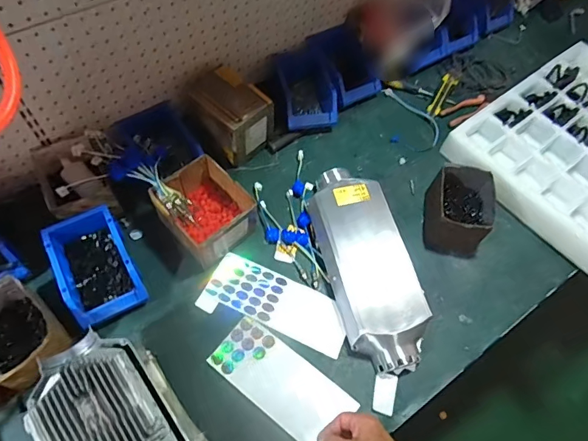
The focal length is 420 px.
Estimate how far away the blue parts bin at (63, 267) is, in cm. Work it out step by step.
Edges: (69, 218), (114, 318)
Physical span ≈ 19.0 cm
Apparent span = √((114 − 69)² + (318 − 218)²) = 110 px
Distance from the camera = focal length × physical span ÷ apparent span = 420 × 19.0 ÷ 110 = 72.5 cm
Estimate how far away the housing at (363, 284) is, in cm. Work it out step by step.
Edges: (333, 168), (402, 371)
Physical span ≈ 39.5 cm
Apparent span = √((402 − 333)² + (371 − 168)²) = 214 px
Distance from the camera = focal length × physical span ÷ apparent span = 420 × 39.5 ÷ 214 = 77.5 cm
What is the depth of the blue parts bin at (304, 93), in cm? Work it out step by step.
Edges: (302, 45), (302, 131)
Physical span ≈ 19.6 cm
Apparent span = 131 − 45 = 86 px
Distance from the camera = focal length × physical span ÷ apparent span = 420 × 19.6 ÷ 86 = 95.7 cm
